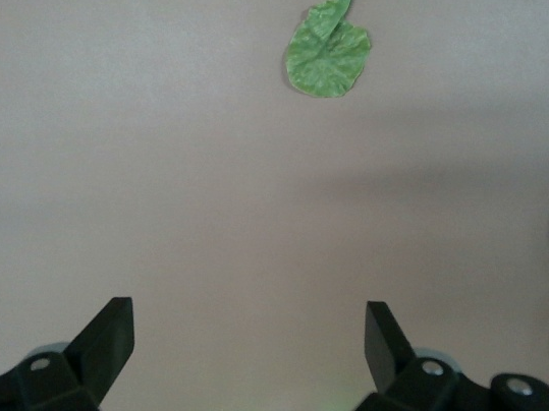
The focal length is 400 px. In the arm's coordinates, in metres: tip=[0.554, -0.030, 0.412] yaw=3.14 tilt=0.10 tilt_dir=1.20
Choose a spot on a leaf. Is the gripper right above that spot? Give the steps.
Leaf: at (327, 54)
Going straight down, the gripper lands at: (278, 161)
Offset right in the image ≈ 0.069 m
Offset up in the image ≈ 0.147 m
Image right, in the arm's axes = (cos(yaw), sin(yaw)) = (cos(3.14), sin(3.14)) = (-1.000, 0.002)
Image up, in the arm's axes = (-sin(yaw), cos(yaw)) = (-0.002, -1.000)
Move = offset right × image right + offset up × image up = 0.069 × (-1.000, 0.002) + 0.147 × (-0.002, -1.000) = (-0.069, -0.147) m
Target = tip + move = (0.554, -0.030) + (-0.069, -0.147) = (0.485, -0.177) m
Distance to move = √((-0.069)² + (-0.147)²) = 0.162 m
Lined up (within 0.02 m)? 0.162 ≥ 0.02, so no
